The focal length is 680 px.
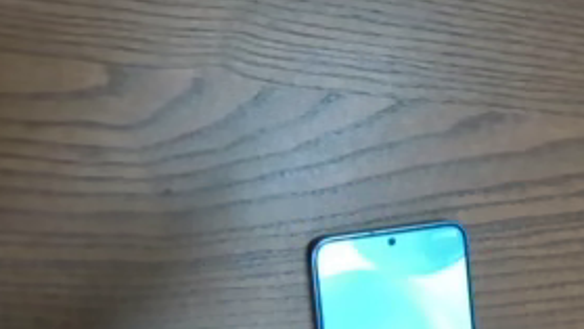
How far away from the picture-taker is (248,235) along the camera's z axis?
303 millimetres

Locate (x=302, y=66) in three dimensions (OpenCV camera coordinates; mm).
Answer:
(5, -45, 309)

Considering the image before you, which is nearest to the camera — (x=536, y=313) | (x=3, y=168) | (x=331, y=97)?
(x=3, y=168)

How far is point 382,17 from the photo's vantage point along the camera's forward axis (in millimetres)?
317

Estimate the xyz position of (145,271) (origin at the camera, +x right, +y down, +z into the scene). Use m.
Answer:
(-0.062, 0.045, 0.294)

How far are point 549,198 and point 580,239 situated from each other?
0.028 meters

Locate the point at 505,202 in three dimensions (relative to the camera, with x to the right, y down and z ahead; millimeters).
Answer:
(105, 18, 330)

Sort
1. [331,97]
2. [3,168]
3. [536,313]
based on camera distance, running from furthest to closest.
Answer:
[536,313]
[331,97]
[3,168]

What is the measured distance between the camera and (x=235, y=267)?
30.2 cm

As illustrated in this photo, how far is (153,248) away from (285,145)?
7.3 cm

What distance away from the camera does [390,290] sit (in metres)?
0.308

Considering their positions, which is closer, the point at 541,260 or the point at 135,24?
the point at 135,24

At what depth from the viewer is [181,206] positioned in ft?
0.975

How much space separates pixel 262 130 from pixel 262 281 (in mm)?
67

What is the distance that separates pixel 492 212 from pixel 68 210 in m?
0.196

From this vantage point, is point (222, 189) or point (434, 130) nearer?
point (222, 189)

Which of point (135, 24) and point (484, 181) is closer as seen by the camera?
point (135, 24)

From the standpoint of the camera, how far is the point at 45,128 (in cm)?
28.5

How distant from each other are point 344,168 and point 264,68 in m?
0.058

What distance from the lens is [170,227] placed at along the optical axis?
296 millimetres

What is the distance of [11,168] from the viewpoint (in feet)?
0.928

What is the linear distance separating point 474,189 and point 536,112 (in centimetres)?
5.2

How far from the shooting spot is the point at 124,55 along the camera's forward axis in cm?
29.2
